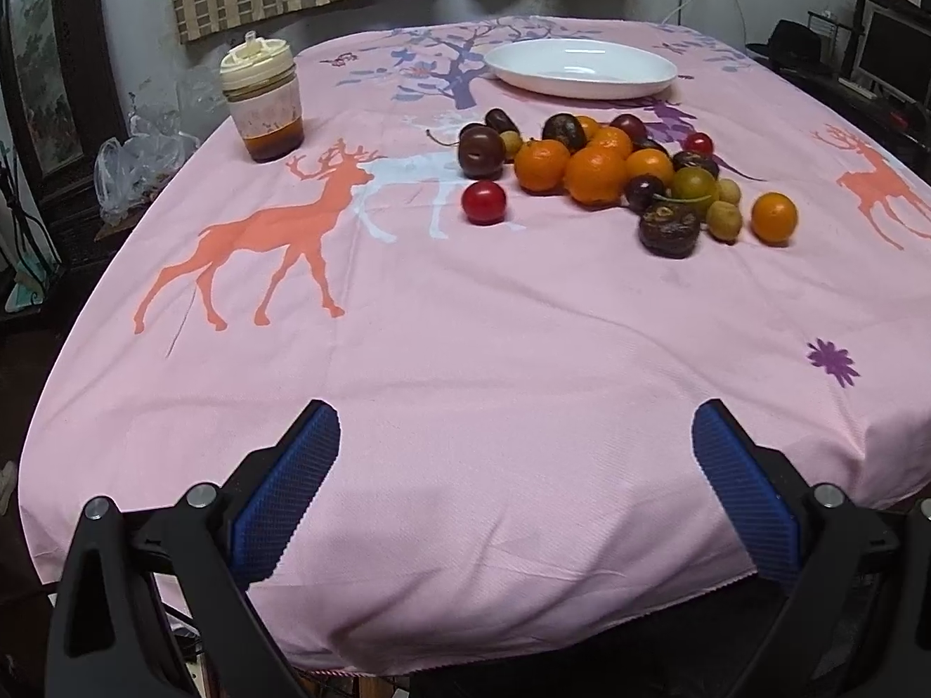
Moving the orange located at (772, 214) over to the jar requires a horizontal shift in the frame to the left.
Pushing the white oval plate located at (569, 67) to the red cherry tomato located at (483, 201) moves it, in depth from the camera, closer
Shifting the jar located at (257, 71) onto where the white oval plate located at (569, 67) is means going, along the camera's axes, 327 millimeters to the right, 109 millimeters up and 242 millimeters forward.
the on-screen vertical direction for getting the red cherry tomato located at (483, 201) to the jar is up
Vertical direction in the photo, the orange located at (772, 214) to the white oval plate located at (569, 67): up.
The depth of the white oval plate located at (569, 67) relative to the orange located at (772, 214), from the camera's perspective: farther.
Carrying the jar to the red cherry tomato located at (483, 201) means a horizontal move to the right in the frame.
